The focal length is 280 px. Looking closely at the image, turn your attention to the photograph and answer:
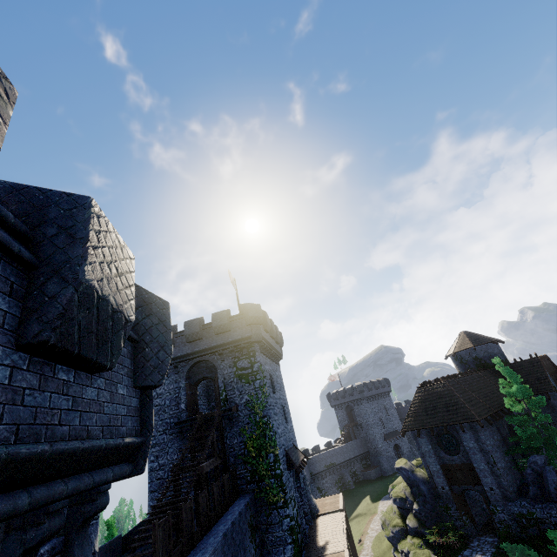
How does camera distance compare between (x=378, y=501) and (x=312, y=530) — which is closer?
(x=312, y=530)

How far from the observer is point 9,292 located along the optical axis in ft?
8.33

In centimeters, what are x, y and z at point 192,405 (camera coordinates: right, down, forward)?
(-677, 1000, 2200)

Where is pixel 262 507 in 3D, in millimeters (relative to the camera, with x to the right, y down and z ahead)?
(-1057, 15053, 18281)

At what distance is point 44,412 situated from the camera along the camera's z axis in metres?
2.72

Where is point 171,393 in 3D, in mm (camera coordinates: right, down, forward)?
(-8702, 9336, 22547)

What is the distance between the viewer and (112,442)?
3.76 metres

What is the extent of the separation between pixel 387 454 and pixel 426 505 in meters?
38.8

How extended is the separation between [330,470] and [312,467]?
440 centimetres

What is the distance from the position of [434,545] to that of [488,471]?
7225 mm

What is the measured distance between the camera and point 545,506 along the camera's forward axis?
18.3 meters

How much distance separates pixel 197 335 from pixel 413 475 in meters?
23.3

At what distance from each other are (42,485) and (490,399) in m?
32.4

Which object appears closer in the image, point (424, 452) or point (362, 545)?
point (424, 452)

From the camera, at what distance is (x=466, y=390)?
2508cm

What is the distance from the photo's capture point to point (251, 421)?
20.5m

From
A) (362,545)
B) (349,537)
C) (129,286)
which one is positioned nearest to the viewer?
(129,286)

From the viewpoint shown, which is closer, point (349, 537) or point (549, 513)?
point (549, 513)

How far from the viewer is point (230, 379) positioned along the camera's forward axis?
871 inches

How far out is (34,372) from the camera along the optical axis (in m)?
2.68

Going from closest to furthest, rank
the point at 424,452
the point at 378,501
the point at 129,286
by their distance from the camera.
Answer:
the point at 129,286 → the point at 424,452 → the point at 378,501

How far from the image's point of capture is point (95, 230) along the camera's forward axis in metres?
3.30

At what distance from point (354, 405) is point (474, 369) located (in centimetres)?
3732
